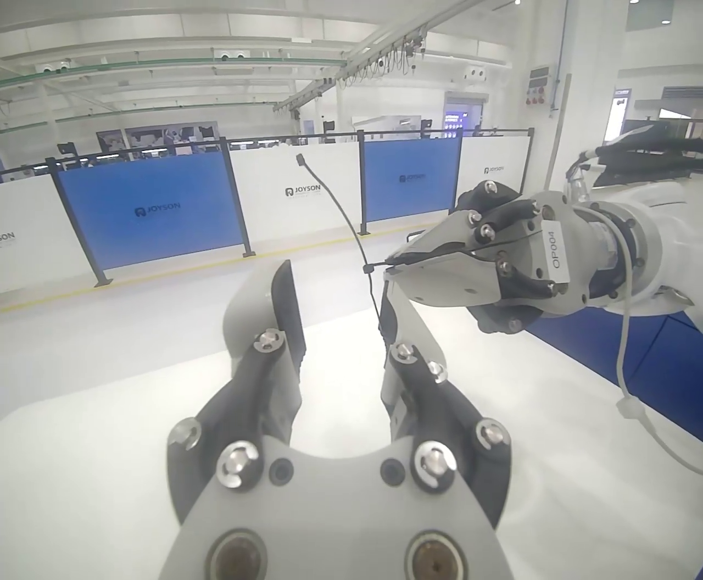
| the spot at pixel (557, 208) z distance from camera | 147 mm. |
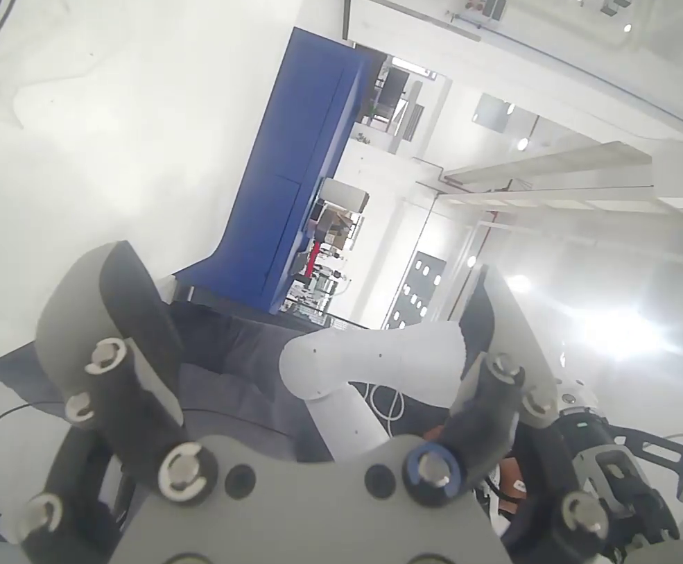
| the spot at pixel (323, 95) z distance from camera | 687 mm. |
